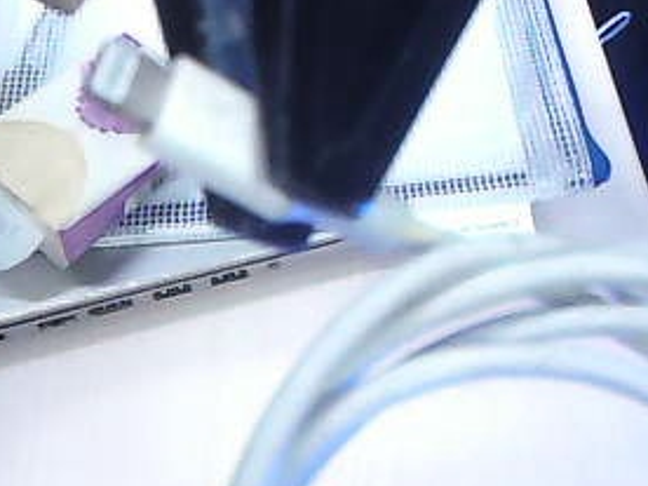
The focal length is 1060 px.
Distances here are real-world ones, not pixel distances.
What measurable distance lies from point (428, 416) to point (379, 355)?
0.270 m

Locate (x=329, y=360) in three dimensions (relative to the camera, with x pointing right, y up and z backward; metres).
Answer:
(0.001, -0.011, -0.098)

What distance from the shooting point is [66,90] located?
37.8 cm

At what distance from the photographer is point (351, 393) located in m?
0.099

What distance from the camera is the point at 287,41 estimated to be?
0.329 ft

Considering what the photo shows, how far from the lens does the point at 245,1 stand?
101 mm

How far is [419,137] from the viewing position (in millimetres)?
405

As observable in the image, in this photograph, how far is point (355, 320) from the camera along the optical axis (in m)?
0.100

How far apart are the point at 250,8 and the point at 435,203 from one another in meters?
0.291

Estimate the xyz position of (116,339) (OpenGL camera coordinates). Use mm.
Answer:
(-75, -34, -388)

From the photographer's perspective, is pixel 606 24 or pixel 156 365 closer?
pixel 156 365

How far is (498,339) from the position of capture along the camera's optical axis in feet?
0.335

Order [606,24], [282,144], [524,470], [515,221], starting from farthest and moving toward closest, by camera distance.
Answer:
1. [606,24]
2. [515,221]
3. [524,470]
4. [282,144]

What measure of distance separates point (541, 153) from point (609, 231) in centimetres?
3.8

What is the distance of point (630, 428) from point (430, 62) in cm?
27.3

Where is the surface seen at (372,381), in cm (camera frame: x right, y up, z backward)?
(0.4, -1.3, -9.9)

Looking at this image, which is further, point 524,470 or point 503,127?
point 503,127

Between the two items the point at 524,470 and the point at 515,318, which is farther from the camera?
the point at 524,470

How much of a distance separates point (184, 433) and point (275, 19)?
0.929 ft

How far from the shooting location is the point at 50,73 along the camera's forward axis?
42.0 centimetres

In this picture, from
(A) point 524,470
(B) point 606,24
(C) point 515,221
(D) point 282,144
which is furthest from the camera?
(B) point 606,24

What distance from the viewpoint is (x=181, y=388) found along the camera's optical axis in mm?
376

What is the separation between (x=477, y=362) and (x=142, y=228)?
0.291 m
